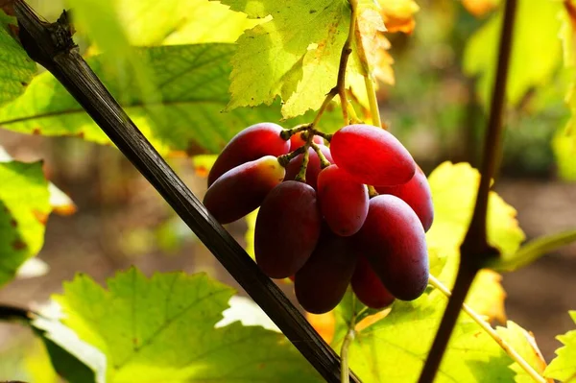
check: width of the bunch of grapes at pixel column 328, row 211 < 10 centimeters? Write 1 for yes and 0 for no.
1
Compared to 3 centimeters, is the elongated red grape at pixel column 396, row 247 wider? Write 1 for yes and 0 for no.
0
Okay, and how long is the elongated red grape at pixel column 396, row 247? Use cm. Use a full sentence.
In real life, the elongated red grape at pixel column 396, row 247 is about 3.0 centimeters long.
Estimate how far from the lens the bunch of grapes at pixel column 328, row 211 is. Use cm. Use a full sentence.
Measured from the camera, the bunch of grapes at pixel column 328, row 211 is 27.6 centimeters away.
